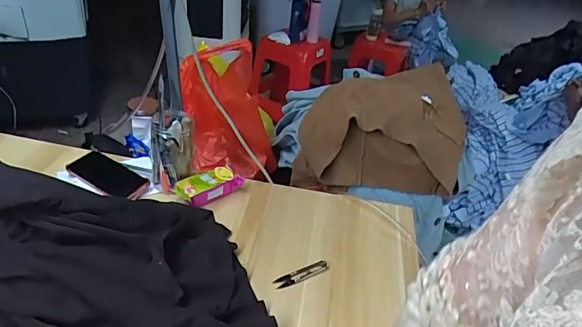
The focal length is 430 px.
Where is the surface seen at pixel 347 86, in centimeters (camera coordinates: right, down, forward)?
(13.2, -17.9, 100.8)

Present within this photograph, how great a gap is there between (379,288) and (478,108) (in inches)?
70.94

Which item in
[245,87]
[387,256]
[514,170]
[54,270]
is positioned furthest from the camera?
[514,170]

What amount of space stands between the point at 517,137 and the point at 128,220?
1.872 meters

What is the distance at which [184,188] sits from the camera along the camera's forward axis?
0.823m

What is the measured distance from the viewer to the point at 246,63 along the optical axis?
1.008m

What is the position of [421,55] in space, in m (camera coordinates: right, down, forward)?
(0.827, -0.685, 2.767)

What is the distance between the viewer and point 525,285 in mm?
273

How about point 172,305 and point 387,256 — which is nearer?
point 172,305

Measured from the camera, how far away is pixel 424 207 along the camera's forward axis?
1043mm

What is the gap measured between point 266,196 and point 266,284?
0.230m

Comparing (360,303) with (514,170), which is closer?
(360,303)

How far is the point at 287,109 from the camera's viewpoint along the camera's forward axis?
4.002 feet

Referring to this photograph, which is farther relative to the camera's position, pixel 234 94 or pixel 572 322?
pixel 234 94

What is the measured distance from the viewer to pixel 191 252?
691 millimetres

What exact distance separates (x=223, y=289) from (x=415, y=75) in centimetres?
75.3

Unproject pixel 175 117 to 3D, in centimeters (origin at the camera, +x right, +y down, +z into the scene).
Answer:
(-22.6, -8.9, 83.7)

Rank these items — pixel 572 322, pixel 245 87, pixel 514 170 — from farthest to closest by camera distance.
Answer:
pixel 514 170
pixel 245 87
pixel 572 322

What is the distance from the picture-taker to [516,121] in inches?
80.25

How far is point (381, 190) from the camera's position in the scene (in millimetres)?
983

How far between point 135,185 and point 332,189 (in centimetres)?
43.8

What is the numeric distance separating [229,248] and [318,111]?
1.387ft

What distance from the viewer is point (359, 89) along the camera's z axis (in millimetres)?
972
